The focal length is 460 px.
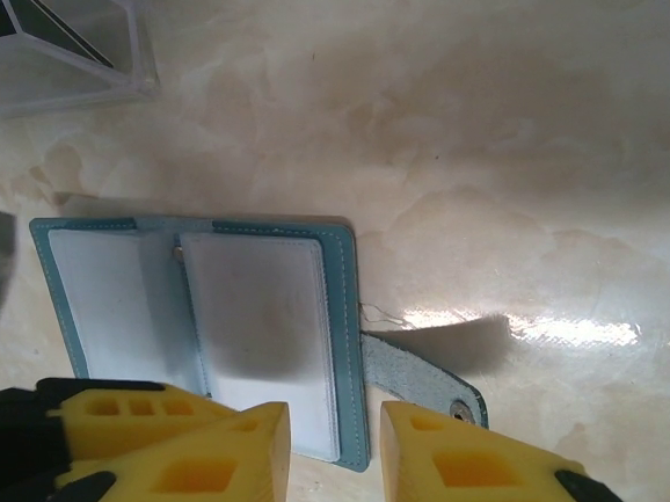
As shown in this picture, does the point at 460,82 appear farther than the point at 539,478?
Yes

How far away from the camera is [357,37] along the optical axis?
0.436ft

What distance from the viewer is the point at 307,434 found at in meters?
0.188

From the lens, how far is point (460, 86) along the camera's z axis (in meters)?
0.125

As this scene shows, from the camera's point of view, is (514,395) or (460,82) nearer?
(460,82)

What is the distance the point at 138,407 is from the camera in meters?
0.147

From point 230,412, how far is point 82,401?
0.047 meters

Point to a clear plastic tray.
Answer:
(113,78)

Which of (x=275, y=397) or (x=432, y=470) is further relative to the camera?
(x=275, y=397)

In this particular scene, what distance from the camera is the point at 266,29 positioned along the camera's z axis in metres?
0.144

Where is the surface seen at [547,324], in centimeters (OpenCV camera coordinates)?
(6.4, 2.2, 13.7)

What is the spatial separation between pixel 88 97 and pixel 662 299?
0.214 metres

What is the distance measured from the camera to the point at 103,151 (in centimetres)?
19.3

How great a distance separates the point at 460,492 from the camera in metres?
0.059

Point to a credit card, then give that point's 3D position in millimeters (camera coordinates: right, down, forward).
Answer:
(49,20), at (-88, -71, 139)

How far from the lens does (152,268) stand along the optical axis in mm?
188

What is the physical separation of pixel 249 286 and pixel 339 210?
0.047m

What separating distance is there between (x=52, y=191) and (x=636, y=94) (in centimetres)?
23.5

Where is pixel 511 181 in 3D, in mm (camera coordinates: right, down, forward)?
(50, -20, 128)
